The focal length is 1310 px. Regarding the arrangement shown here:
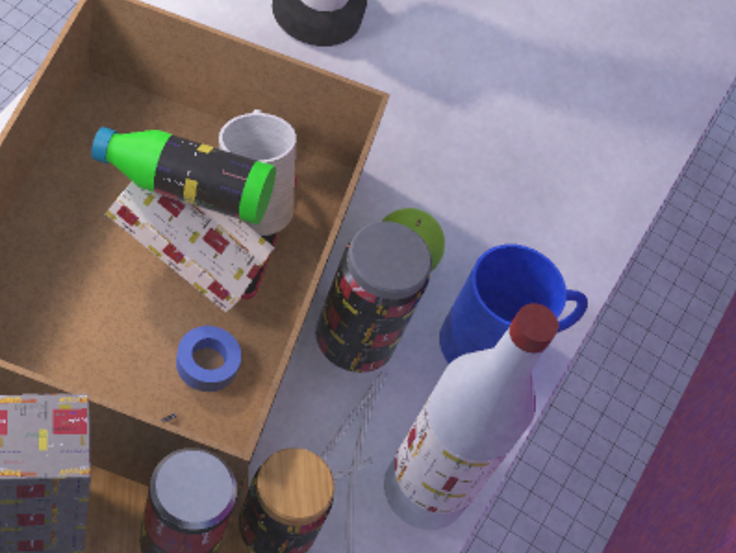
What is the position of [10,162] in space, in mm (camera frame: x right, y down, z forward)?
(-318, -102, 1152)

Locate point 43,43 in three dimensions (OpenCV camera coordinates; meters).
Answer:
(-0.564, -0.404, 2.259)

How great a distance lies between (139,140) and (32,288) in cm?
17.3

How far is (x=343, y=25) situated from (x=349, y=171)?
0.557 feet

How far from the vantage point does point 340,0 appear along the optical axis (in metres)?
1.376

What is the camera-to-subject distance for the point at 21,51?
2241mm

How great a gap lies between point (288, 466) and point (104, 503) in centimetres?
17.1

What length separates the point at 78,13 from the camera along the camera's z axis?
1200mm

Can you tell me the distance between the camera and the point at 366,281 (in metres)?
1.084

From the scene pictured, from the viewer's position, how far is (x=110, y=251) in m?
1.209

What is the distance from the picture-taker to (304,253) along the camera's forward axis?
125.6 cm

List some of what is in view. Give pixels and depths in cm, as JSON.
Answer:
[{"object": "box", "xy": [13, 477], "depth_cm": 89.9}]

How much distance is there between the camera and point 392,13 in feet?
4.752

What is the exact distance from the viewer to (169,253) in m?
1.155
